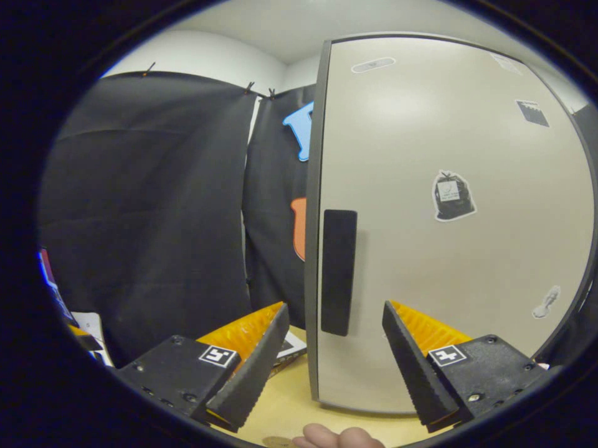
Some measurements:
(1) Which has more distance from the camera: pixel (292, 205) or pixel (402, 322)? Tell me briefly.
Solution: Pixel (292, 205), I'd say.
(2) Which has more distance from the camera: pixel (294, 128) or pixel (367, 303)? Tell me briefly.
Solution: Pixel (294, 128), I'd say.
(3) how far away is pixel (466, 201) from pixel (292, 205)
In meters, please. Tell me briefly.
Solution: roughly 0.729m
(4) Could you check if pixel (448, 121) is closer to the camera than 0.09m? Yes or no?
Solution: no
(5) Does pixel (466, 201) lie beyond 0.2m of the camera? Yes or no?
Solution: no
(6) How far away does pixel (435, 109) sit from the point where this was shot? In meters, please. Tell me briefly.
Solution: 0.136m, roughly.
